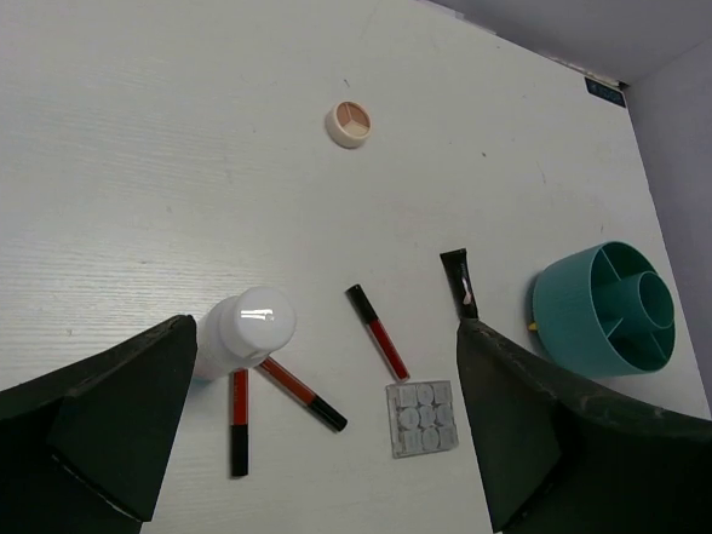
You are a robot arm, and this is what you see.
* **estimated depth of the spot at column 240, row 67:** 18.7in
* **direct distance the spot at column 619, row 99–the spot at column 339, row 131:** 24.6in
* **farther target (the spot at column 494, row 359, the spot at column 339, row 131):** The spot at column 339, row 131
* **camera range to the spot at column 122, row 122:** 15.7in
* **lens-to-spot at column 177, row 385 distance:** 5.2in
* **the spot at column 102, row 78 depth:** 15.8in
* **camera depth of the spot at column 619, row 99:** 33.7in
